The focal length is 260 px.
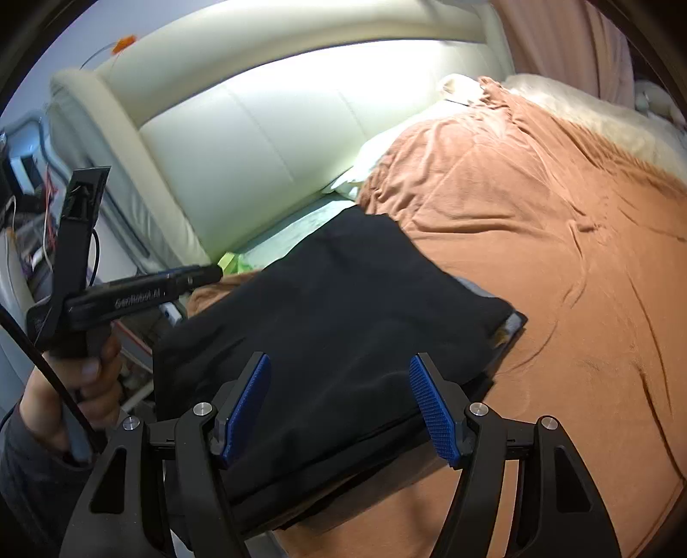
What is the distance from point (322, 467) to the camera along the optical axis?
0.117 metres

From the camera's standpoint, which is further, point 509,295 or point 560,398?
point 509,295

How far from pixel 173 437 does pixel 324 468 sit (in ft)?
0.274

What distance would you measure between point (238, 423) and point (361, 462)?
7.5 centimetres

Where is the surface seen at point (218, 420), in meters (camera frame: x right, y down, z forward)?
(-0.037, 0.039, 0.068)

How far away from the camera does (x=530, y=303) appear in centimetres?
16.9

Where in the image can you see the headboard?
[275,141]

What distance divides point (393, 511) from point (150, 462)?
115 mm

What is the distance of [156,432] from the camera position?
62 millimetres

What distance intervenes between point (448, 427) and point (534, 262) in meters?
0.200

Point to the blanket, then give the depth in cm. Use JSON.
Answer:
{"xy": [558, 240], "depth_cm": 20.5}

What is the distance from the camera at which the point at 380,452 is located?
11.8 centimetres

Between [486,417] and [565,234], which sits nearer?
[486,417]

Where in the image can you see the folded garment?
[344,326]

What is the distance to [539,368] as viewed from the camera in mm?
132

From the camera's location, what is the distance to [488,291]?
7.34 inches

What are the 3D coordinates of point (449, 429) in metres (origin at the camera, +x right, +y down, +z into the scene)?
(0.032, 0.041, 0.069)

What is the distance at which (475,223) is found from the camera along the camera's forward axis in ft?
0.819

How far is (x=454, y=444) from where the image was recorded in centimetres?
6.3

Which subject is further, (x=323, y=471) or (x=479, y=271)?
(x=479, y=271)
